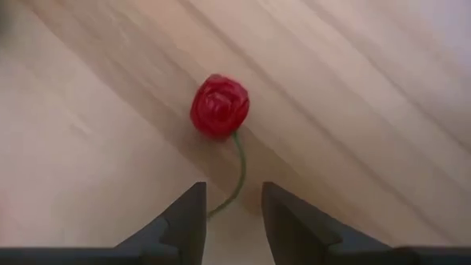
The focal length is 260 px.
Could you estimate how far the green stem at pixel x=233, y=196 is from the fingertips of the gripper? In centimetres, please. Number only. 0.7
